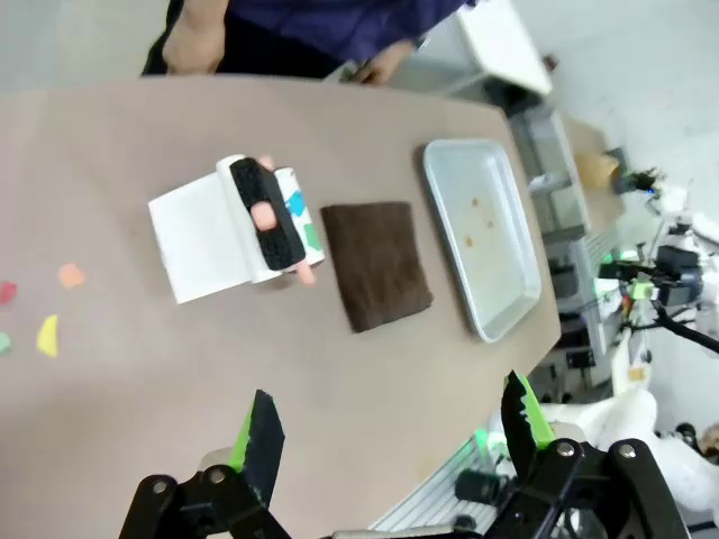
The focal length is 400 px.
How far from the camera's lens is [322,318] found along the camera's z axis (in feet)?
1.559

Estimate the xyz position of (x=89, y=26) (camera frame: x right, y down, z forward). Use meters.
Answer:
(-1.036, -0.985, 1.017)

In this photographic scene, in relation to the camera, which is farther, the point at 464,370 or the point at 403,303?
the point at 464,370

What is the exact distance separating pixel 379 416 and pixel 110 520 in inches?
13.75

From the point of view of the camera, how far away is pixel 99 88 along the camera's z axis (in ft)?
1.026

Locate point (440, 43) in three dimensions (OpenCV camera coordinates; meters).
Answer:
(0.505, -1.705, 2.410)

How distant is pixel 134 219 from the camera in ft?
1.105

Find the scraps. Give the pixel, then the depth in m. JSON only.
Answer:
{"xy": [47, 334], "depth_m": 0.269}

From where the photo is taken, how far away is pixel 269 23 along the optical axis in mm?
459

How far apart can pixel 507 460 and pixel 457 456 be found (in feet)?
0.499

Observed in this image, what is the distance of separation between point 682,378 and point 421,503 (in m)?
3.613

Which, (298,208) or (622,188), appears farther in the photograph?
(622,188)

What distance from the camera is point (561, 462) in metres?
0.085

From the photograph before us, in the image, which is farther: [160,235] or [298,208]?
[298,208]

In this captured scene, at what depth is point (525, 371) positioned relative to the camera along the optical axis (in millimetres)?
823

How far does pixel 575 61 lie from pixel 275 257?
14.140ft

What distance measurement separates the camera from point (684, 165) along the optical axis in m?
2.758

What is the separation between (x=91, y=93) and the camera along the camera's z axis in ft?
1.006
